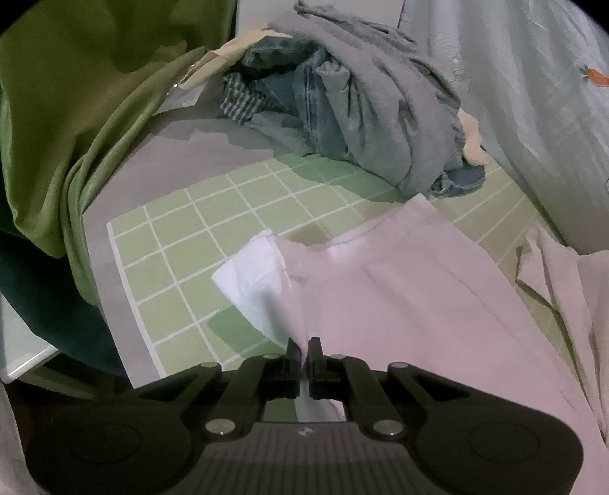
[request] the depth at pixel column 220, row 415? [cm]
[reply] 6.1 centimetres
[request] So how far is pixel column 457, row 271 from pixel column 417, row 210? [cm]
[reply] 8.1 centimetres
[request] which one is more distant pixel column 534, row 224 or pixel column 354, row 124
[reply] Pixel column 534, row 224
